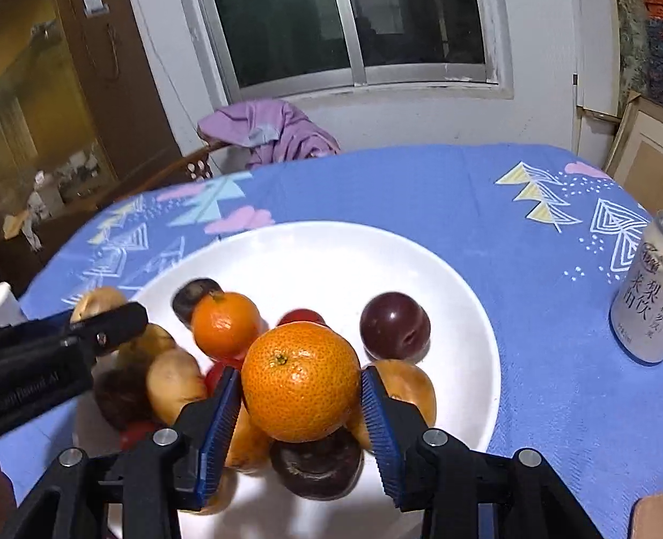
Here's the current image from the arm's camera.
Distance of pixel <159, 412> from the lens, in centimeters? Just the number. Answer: 14.6
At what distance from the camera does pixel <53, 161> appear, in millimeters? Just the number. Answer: 1053
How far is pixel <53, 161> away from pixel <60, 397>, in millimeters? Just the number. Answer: 1621
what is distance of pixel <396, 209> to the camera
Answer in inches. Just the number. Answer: 13.2
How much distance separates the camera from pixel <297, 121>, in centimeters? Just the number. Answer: 92.7
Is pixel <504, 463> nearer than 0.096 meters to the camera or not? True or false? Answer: true
